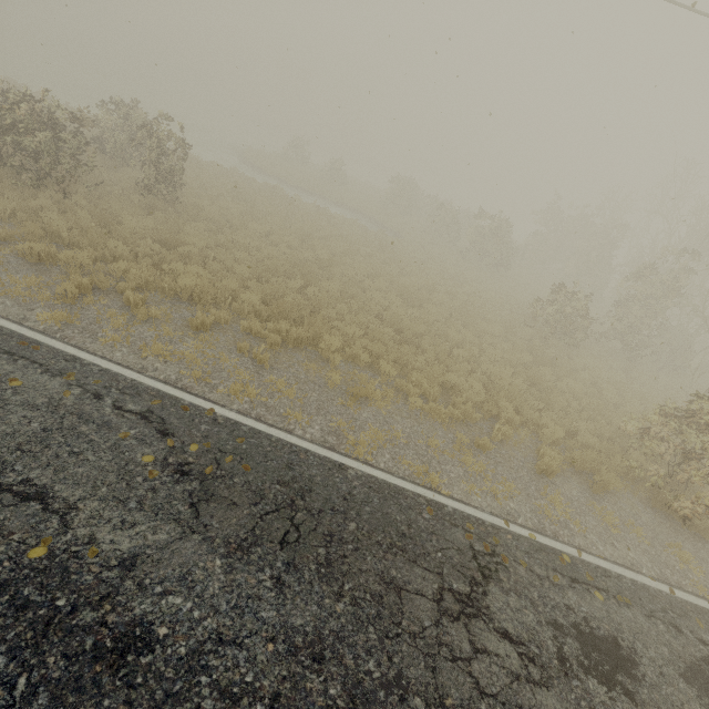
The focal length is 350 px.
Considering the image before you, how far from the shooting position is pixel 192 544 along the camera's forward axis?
4309 millimetres

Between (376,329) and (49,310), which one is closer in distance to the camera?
(49,310)

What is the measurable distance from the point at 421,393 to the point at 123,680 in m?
7.40

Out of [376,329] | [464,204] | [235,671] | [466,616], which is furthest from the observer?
[464,204]

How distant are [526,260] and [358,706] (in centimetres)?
3405

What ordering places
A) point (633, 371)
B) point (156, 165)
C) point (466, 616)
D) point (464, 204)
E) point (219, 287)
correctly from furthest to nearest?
point (464, 204) → point (633, 371) → point (156, 165) → point (219, 287) → point (466, 616)

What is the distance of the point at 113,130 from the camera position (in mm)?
16172

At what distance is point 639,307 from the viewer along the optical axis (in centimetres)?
1609

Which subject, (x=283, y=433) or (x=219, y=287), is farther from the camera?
(x=219, y=287)

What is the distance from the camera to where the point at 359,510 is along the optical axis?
5.52 m

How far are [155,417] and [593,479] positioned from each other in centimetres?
964

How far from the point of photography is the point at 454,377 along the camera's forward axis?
395 inches

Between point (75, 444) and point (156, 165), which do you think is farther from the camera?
point (156, 165)

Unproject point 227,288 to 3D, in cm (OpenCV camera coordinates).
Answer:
(-354, -184, 988)

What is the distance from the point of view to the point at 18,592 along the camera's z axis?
346 cm

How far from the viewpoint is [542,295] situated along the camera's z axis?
23.2m

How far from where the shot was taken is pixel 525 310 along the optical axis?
1830cm

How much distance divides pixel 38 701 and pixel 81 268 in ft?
27.3

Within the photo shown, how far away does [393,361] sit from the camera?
10469 millimetres

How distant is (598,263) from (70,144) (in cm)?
3033
